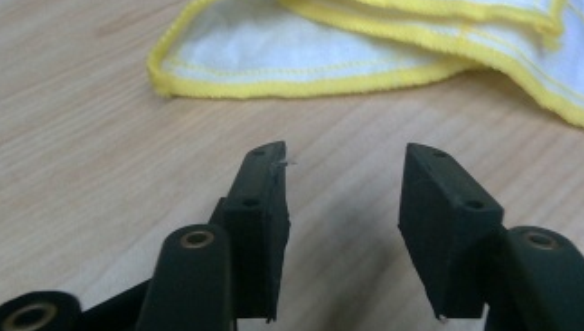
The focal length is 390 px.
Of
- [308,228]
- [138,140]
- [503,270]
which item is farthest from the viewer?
[138,140]

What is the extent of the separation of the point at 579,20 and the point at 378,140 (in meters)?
0.096

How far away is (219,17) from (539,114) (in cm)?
12.4

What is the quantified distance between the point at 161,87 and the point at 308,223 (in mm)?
73

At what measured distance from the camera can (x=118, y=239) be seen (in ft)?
0.412

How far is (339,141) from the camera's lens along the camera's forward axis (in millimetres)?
134

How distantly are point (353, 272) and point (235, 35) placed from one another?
0.101 metres

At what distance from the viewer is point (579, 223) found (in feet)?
0.368

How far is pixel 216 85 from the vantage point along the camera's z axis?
0.147 meters

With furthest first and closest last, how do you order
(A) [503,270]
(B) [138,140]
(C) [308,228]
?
(B) [138,140] > (C) [308,228] > (A) [503,270]

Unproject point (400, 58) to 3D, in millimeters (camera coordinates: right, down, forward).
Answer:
(40, -39, 142)

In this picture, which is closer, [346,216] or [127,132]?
[346,216]

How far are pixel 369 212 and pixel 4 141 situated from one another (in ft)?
0.443

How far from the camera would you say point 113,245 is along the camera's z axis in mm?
125

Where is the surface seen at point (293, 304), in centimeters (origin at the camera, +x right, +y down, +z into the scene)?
(0.1, 3.9, 11.1)

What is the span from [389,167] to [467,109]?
1.44 inches

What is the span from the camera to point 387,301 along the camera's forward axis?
0.108 metres

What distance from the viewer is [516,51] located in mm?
127

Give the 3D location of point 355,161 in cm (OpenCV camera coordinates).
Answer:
(2.1, -0.1, 13.0)

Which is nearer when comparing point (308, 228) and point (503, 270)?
point (503, 270)

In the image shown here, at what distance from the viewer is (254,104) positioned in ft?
0.477

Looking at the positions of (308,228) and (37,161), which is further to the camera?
(37,161)

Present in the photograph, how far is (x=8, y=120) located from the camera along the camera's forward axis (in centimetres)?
15.3
